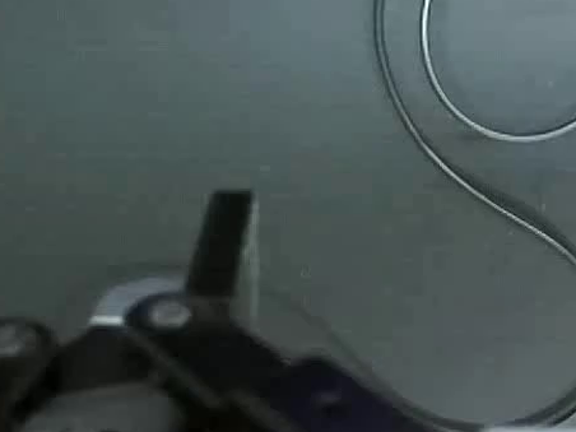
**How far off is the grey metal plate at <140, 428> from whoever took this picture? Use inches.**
About 4.7 in.

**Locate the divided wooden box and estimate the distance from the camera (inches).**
I can't find the divided wooden box in this picture.

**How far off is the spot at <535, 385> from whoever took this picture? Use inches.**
Looks like 25.6 in.

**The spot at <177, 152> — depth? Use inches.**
Estimated at 25.2 in.

